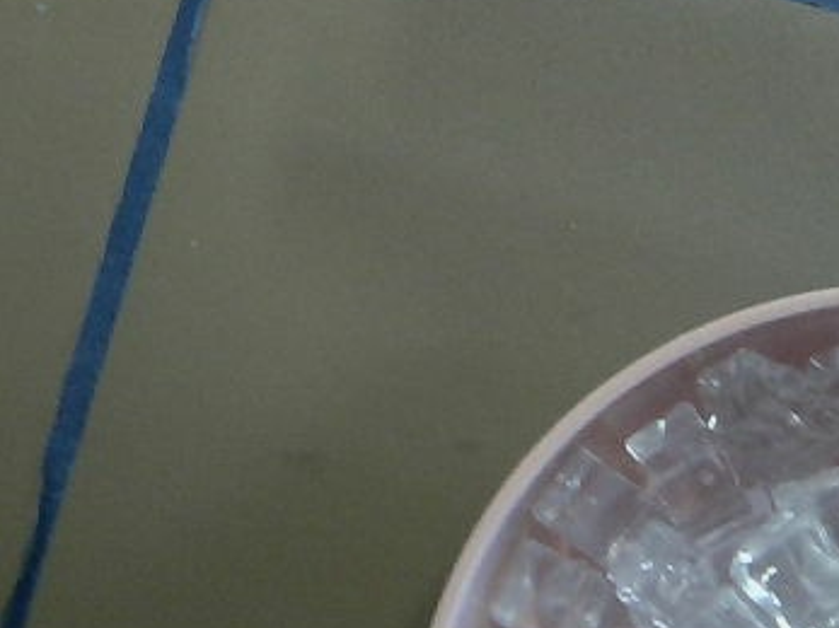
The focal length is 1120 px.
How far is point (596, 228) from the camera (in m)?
0.327
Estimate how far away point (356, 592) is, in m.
0.325
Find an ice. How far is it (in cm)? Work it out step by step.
Pixel: (791, 571)
Edges: (762, 610), (836, 548)
Apparent size = √((836 − 762)² + (610 − 548)²) = 97 px
True size ≈ 2.3 cm
Distance = focal length × true size ÷ apparent size = 1120 × 2.3 ÷ 97 = 26.6 cm
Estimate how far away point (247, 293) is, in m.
0.332
